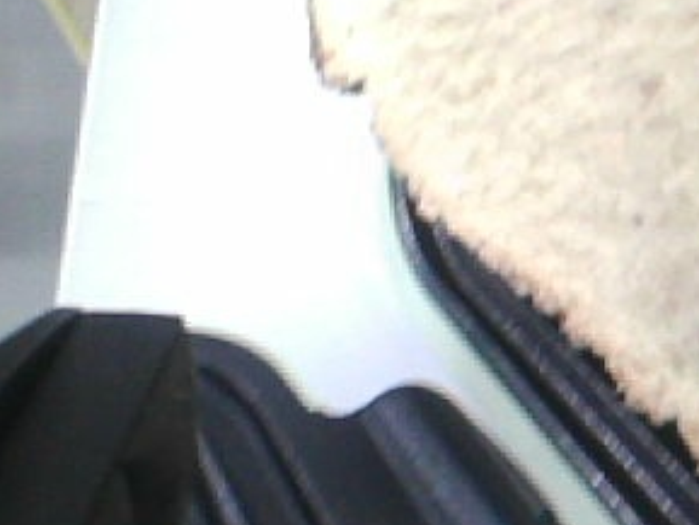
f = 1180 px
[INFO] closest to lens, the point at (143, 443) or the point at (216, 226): The point at (143, 443).
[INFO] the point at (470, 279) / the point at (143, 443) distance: 10.9 cm.
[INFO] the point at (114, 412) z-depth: 10.0 cm.
